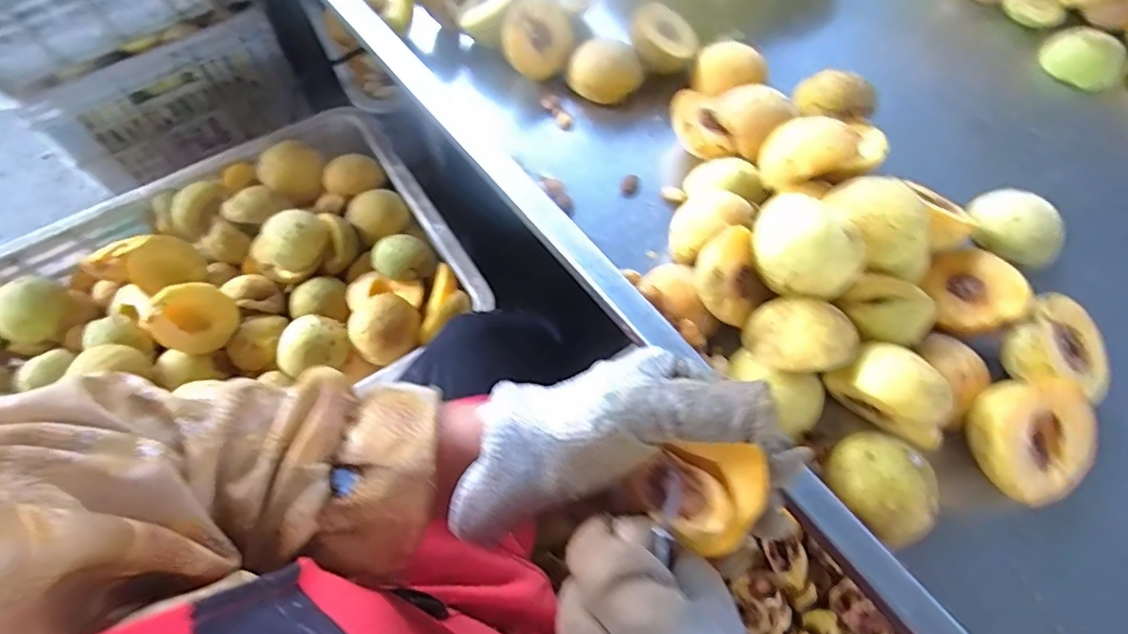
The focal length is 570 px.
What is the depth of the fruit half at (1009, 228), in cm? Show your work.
Edges: (972, 236), (1065, 235)
True span ~ 7.2 cm
Apparent span = sqrt((1065 - 972)**2 + (236 - 235)**2) = 93 px
Distance from the camera = focal length * true span / apparent span = 570 * 7.2 / 93 = 44.1 cm
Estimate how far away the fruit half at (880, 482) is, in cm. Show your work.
Edges: (843, 438), (932, 529)
True span ~ 7.7 cm
Apparent span = sqrt((932 - 843)**2 + (529 - 438)**2) = 127 px
Distance from the camera = focal length * true span / apparent span = 570 * 7.7 / 127 = 34.6 cm
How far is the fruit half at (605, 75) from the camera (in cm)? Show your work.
Edges: (566, 74), (645, 74)
True span ~ 7.1 cm
Apparent span = 645 - 566 = 79 px
Distance from the camera = focal length * true span / apparent span = 570 * 7.1 / 79 = 51.2 cm
